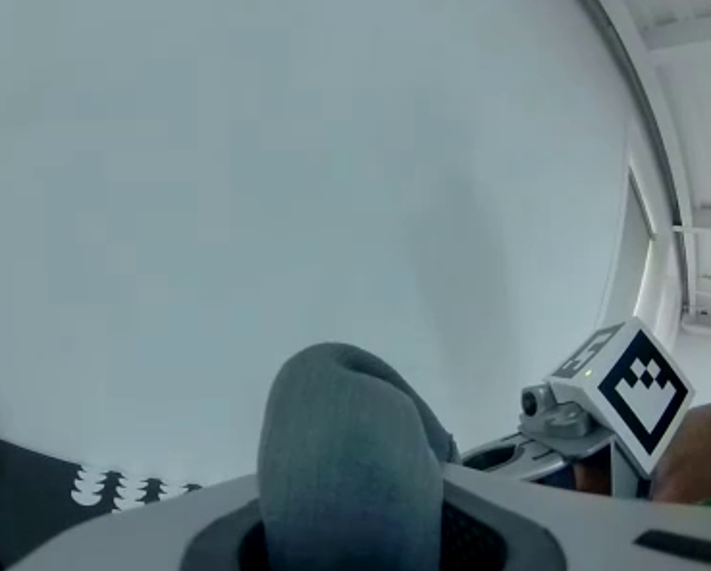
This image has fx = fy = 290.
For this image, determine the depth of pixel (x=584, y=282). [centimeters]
It's roughly 95.9 centimeters from the lens.
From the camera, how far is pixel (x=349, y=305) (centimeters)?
Roughly 51.3 centimeters.
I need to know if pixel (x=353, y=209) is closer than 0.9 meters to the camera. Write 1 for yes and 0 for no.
1
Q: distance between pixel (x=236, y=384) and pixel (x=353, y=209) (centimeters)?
Somewhere around 35.7 centimeters.
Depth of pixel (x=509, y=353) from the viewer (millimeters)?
About 754 millimeters from the camera.
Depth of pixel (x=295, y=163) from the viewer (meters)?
0.452 meters or so.
